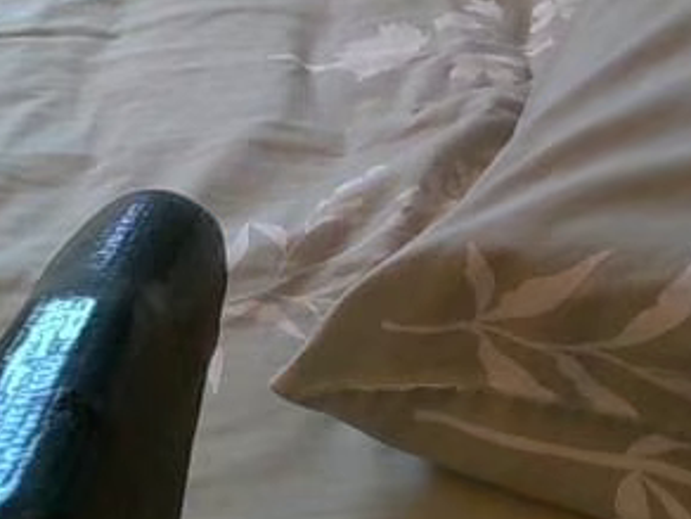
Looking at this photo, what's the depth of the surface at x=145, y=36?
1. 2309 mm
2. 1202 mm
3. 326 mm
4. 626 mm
4. 626 mm
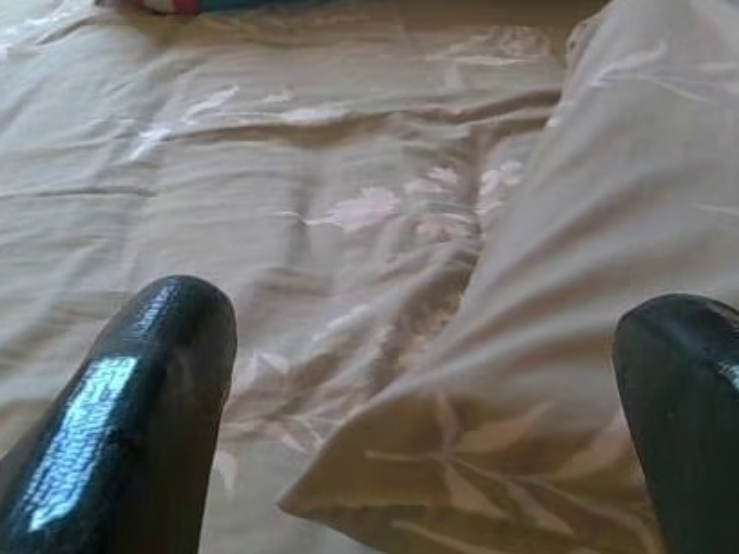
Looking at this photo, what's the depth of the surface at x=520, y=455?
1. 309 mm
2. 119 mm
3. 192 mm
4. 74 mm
1. 309 mm
